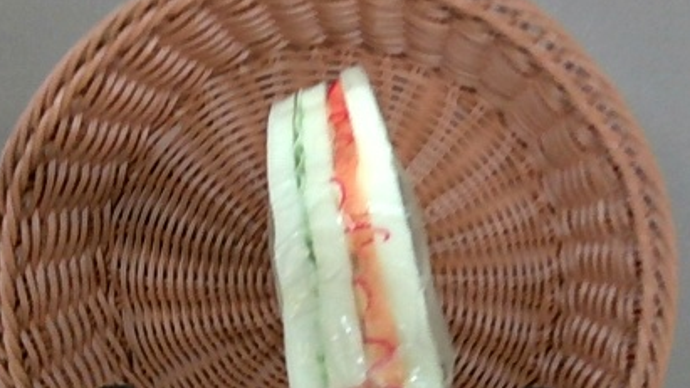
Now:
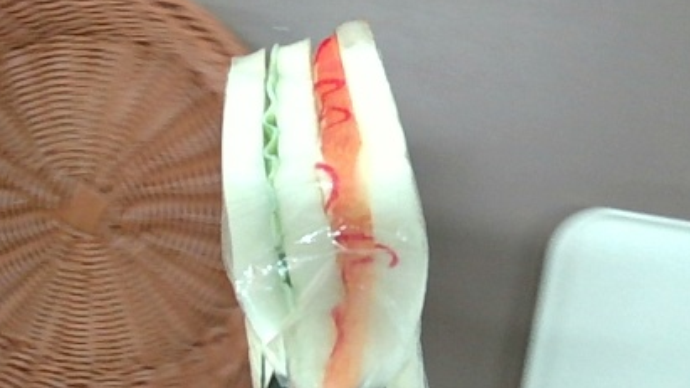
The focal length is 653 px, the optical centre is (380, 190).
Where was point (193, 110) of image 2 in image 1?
[503, 185]
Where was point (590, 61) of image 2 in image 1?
out of view
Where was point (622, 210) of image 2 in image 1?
out of view
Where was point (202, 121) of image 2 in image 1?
[509, 203]
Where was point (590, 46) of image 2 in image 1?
out of view
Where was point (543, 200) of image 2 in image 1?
out of view
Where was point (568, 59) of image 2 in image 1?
out of view
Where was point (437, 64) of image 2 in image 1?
out of view
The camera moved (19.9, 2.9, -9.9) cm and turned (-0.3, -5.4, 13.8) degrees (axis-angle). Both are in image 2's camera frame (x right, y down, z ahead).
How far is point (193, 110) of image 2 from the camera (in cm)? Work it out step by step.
Same point in image 1: (503, 185)
Lens distortion: small
Without the rotation = (503, 185) rotated by (0.3, 5.4, -13.8) degrees = (562, 144)
Parallax in x = 562 - 193 = 369 px
Pixels from centre = 562 - 380 = 182 px
Depth = (focal length * move right - pixels from centre * move ahead) / parallax = (653 * 19.9 - 182 * (-9.9)) / 369 = (12994.7 - (-1801.8)) / 369 = 14796.5 / 369 = 40.1 cm
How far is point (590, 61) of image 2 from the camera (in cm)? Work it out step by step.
Same point in image 1: out of view, so can't triangulate
Depth ≈ 40.0 cm
